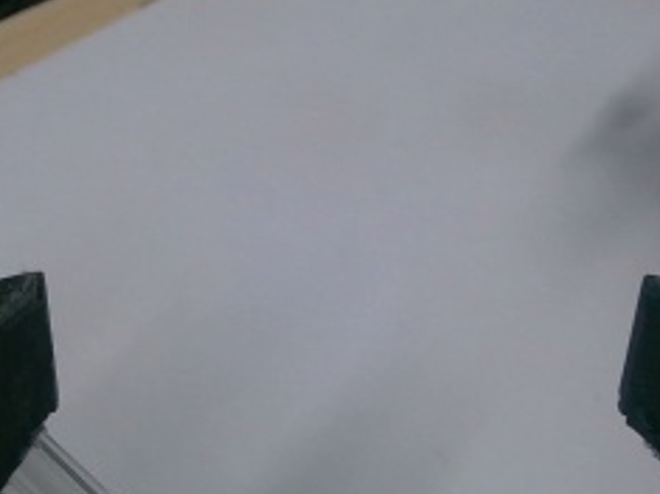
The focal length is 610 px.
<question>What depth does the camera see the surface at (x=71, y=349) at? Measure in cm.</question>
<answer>Roughly 24.5 cm.</answer>
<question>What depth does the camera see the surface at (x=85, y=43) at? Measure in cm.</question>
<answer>Roughly 40.0 cm.</answer>
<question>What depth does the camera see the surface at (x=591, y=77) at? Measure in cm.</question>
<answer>Roughly 41.7 cm.</answer>
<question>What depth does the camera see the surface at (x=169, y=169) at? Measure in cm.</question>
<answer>Roughly 32.3 cm.</answer>
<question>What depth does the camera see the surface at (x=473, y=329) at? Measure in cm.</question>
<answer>Roughly 27.1 cm.</answer>
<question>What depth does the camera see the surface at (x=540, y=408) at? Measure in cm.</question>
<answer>Roughly 24.9 cm.</answer>
